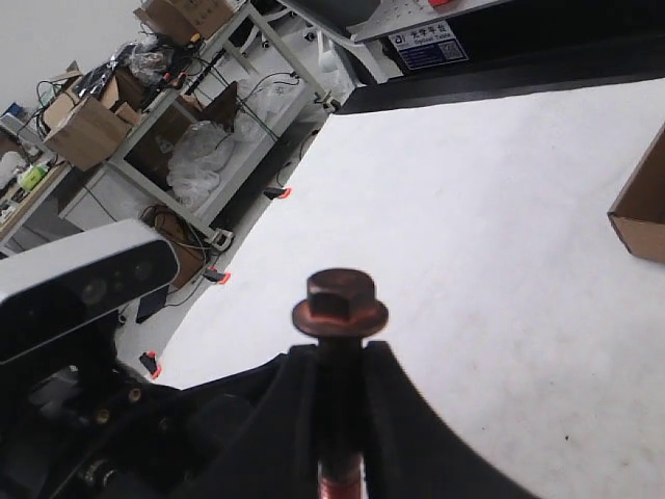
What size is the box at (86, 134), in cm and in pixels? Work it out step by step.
True size ≈ 24.3 cm
Edge pixels: (68, 160), (106, 108)
Size in pixels = sqrt((106 - 68)^2 + (160 - 108)^2) = 64 px
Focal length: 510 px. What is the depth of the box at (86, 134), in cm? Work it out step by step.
Depth = focal length * true size / size in pixels = 510 * 24.3 / 64 = 193.6 cm
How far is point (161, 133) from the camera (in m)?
2.542
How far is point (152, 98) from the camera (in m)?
2.177
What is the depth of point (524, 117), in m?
0.546
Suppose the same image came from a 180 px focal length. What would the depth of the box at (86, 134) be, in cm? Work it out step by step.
Depth = focal length * true size / size in pixels = 180 * 24.3 / 64 = 68.3 cm
